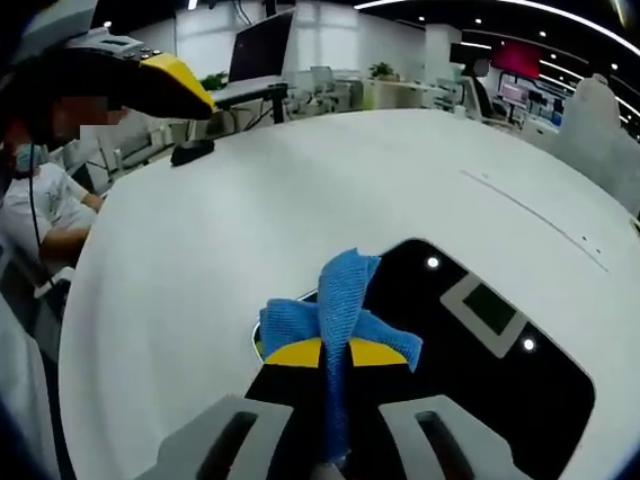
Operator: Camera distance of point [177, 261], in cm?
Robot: about 19.4 cm
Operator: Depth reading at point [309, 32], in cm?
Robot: about 332.2 cm
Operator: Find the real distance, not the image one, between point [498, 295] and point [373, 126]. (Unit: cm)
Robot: about 48.5 cm
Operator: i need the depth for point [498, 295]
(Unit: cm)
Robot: about 14.0 cm
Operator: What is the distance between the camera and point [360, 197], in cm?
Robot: about 26.1 cm
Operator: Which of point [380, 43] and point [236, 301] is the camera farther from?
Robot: point [380, 43]
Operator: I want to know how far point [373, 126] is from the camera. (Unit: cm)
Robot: about 51.0 cm
